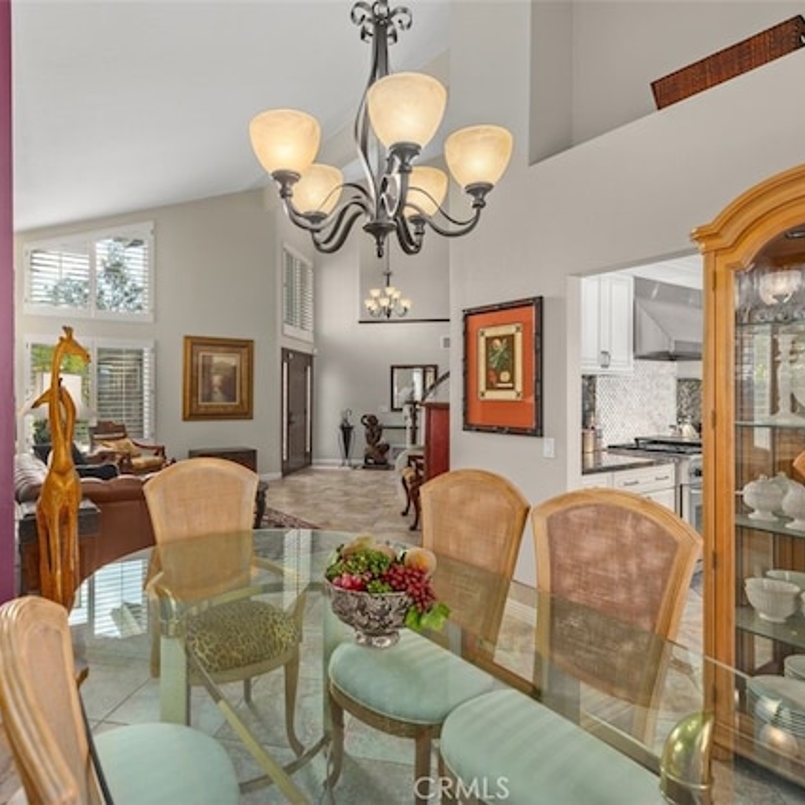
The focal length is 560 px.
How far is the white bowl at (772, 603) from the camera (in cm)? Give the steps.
Edges: (744, 592), (800, 592)
Actual size ≈ 19.5 cm
Size in pixels = 800 − 744 = 56 px
Depth = focal length × actual size ÷ size in pixels = 560 × 19.5 ÷ 56 = 195.0 cm
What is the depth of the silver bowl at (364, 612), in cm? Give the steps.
Edges: (329, 605), (409, 605)
Actual size ≈ 21.5 cm
Size in pixels = 409 − 329 = 80 px
Depth = focal length × actual size ÷ size in pixels = 560 × 21.5 ÷ 80 = 150.5 cm
